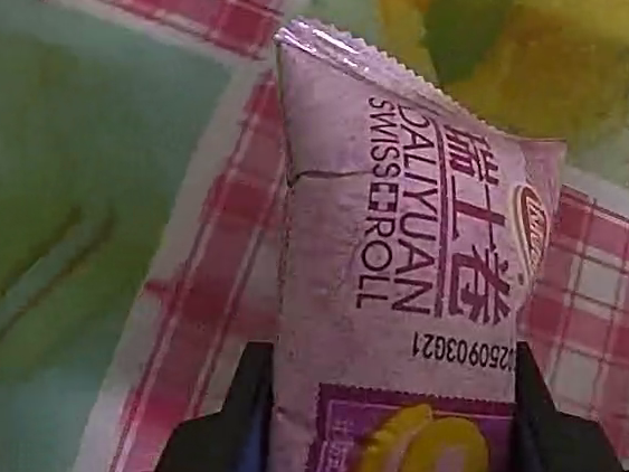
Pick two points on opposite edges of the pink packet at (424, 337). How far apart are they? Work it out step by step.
Real size ≈ 3.4 cm
Opposite edges: (278, 331), (515, 341)
Apparent size = √((515 - 278)² + (341 - 331)²) = 237 px
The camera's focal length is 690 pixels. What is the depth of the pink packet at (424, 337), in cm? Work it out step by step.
Depth = focal length × real size / apparent size = 690 × 3.4 / 237 = 9.9 cm
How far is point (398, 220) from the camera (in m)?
0.095
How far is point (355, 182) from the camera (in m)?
0.096
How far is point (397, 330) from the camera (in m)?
0.091
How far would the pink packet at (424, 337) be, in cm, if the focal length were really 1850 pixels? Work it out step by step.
Depth = focal length × real size / apparent size = 1850 × 3.4 / 237 = 26.5 cm
